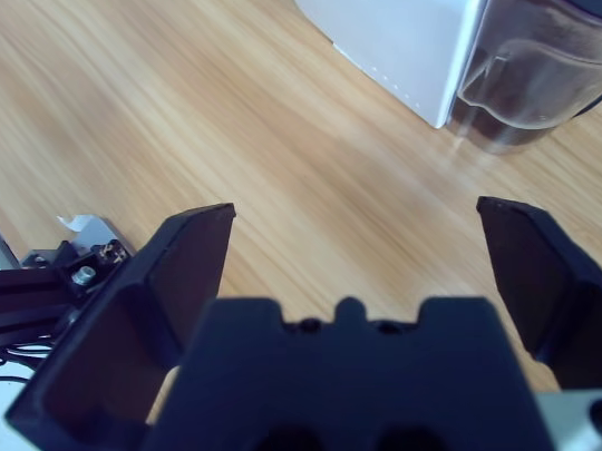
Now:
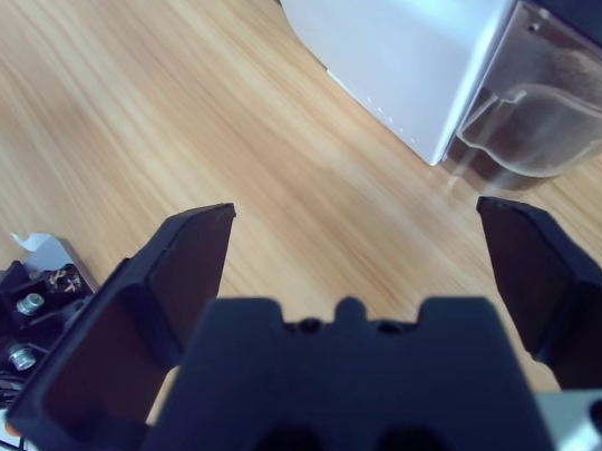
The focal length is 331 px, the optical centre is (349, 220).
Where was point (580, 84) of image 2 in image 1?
[556, 36]
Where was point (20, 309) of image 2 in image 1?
[75, 280]
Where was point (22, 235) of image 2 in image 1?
[67, 218]
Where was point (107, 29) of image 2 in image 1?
[124, 21]
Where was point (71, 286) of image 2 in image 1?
[119, 258]
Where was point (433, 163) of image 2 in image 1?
[438, 126]
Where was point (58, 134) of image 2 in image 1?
[90, 123]
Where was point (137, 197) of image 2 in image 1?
[168, 177]
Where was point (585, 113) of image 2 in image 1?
[566, 63]
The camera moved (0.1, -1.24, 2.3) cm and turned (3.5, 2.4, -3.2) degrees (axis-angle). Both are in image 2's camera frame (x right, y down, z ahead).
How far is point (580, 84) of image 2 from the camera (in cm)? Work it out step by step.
Match in image 1: (556, 36)
Lens distortion: small
Without the rotation = (556, 36) rotated by (-3.5, -2.4, 3.2) degrees = (540, 76)
Shift in x = 540 − 580 = -40 px
Pixels from centre = 540 − 349 = 191 px
Depth = (focal length × move right − pixels from centre × move ahead) / shift = (331 × 0.1 − 191 × 2.3) / (-40) = (33.1 − 439.3) / (-40) = -406.2 / (-40) = 10.2 cm
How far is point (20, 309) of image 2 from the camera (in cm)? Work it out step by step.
Match in image 1: (75, 280)
Lens distortion: too large to triangulate
Depth ≈ 24.4 cm
